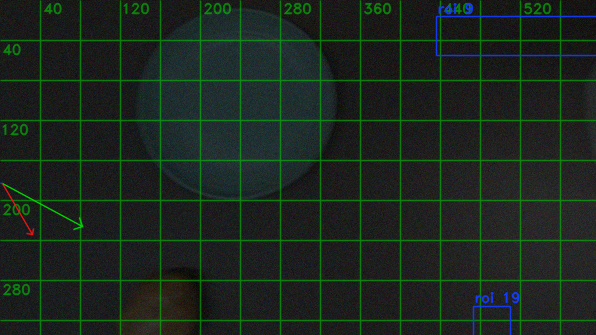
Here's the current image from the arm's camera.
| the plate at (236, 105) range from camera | 24.8in |
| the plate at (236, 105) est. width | 8.0in |
